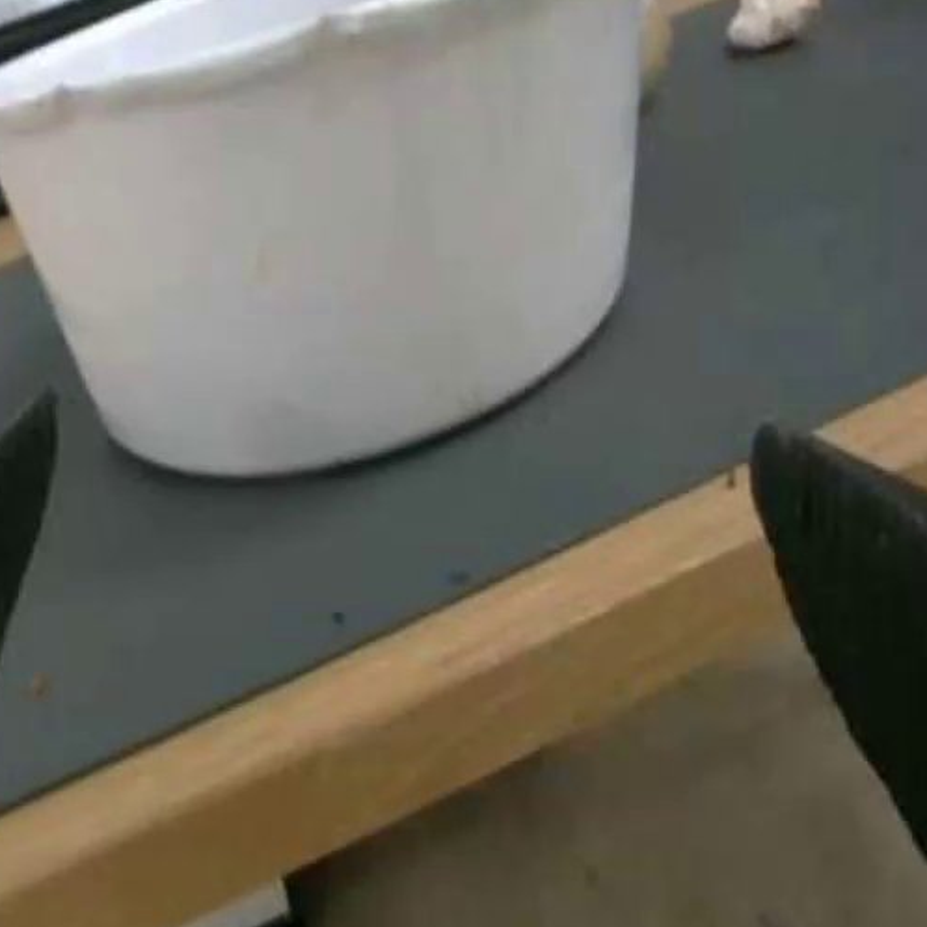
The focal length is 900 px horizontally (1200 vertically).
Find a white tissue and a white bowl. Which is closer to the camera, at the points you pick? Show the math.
White tissue: at (775, 13), depth ≈ 46.0 cm
White bowl: at (322, 185), depth ≈ 21.3 cm
Compare the depths: 21.3 < 46.0
Closer: white bowl
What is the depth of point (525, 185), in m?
0.230
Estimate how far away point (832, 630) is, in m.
0.108
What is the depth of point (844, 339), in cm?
24.3
